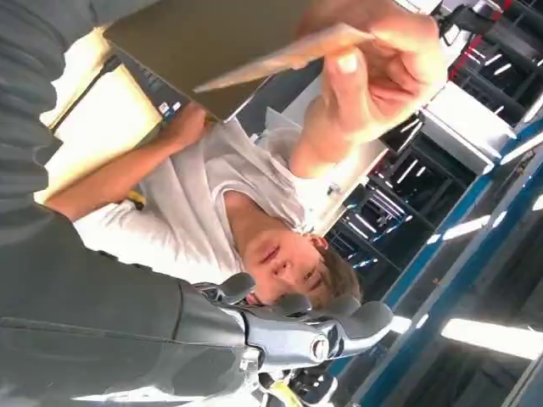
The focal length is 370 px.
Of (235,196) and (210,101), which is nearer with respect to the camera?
(210,101)

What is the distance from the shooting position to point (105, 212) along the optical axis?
650 millimetres

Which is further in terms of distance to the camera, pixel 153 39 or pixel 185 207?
pixel 185 207

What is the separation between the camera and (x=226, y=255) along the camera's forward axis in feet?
2.297

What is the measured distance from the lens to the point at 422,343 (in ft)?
11.020

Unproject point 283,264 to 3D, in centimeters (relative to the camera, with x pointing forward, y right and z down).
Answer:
(67.6, 2.4, 11.2)

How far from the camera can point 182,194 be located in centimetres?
73.1

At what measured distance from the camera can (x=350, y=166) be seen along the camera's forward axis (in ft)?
10.015

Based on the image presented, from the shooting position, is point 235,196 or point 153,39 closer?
point 153,39

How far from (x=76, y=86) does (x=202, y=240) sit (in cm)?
32.6

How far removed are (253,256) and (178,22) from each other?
40.3 centimetres

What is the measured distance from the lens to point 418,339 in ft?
10.993

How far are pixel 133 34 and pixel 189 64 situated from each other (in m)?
0.104

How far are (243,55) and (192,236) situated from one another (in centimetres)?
39.1

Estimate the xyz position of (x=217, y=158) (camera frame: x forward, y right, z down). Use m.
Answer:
(0.759, -0.108, -0.092)

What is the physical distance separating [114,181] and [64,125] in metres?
0.140

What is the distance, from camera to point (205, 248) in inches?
27.68

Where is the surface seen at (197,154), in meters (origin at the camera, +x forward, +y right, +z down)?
(0.761, -0.150, -0.099)

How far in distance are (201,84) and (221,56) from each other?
0.139ft

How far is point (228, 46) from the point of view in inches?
16.65

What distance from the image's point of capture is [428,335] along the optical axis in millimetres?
3370
